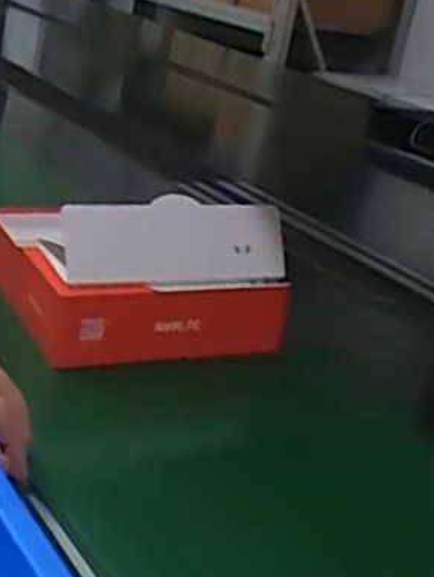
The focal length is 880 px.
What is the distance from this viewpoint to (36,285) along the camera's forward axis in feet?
2.025

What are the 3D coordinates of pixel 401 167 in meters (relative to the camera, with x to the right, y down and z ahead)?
(0.304, -0.197, 1.528)

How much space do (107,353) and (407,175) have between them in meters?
1.022

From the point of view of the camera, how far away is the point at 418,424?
26.05 inches

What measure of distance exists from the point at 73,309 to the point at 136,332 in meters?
0.049

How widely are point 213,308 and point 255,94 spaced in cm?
125.2

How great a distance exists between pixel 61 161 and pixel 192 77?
29.56 inches

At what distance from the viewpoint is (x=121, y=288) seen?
59.9cm

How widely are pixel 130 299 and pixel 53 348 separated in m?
0.068

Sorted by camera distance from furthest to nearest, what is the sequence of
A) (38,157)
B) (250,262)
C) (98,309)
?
1. (38,157)
2. (250,262)
3. (98,309)

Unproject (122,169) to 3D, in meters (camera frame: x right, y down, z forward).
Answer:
(-0.129, -0.160, 1.209)

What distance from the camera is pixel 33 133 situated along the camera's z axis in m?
1.471

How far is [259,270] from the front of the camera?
65.4 cm

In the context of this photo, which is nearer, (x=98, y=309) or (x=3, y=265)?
(x=98, y=309)

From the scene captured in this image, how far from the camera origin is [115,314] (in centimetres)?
59.6

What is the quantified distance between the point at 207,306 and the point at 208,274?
0.080 feet

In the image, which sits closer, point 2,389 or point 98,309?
point 2,389

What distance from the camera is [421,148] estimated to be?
147.4 centimetres

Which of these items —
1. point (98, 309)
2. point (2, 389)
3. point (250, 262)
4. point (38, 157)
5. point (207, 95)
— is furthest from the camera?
point (207, 95)

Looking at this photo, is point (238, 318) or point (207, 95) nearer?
point (238, 318)

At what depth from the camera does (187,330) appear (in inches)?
24.94

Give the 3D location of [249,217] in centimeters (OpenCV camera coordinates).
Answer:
(2.3, -5.1, 66.2)

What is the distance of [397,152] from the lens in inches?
59.46
